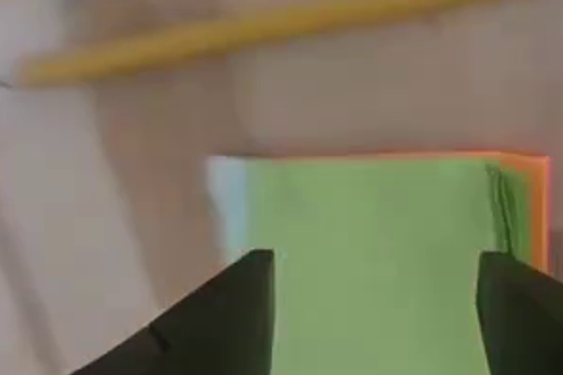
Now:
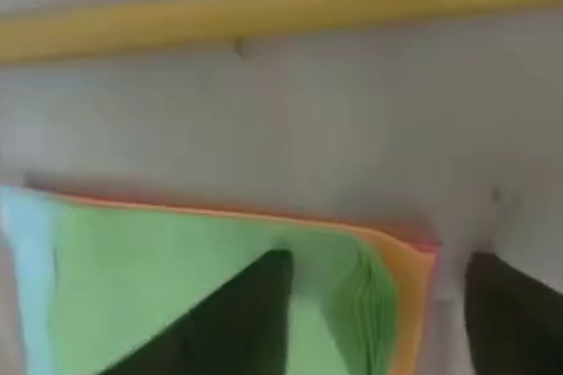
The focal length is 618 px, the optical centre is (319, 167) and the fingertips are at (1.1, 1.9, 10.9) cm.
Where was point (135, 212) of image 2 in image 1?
[316, 165]
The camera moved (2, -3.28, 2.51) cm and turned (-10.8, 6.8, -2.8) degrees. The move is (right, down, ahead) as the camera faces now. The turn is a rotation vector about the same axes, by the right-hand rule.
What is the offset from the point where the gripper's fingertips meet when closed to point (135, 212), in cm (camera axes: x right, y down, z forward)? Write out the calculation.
In image 1: (316, 165)
Lens distortion: small
With the camera's turn undone = (316, 165) rotated by (10.8, -6.8, 2.8) degrees = (244, 44)
Shift in y = 44 − 212 = -168 px
Pixels from centre = 44 − 167 = -123 px
Depth = (focal length × move down − pixels from centre × move ahead) / shift = (618 × (-3.28) − (-123) × 2.51) / (-168) = (-2027.04 − (-308.73)) / (-168) = -1718.31 / (-168) = 10.2 cm
Right of the camera = (x − centre x) × depth / focal length = (135 − 319) × 10.2 / 618 = -3.0 cm
Down from the camera = (y − centre y) × depth / focal length = (212 − 167) × 10.2 / 618 = 0.7 cm
Offset = (right, down, depth) − fingertips = (-3.0, 0.7, 10.2) − (1.1, 1.9, 10.9) = (-4.1, -1.2, -0.7) cm
Between the fingers? maybe
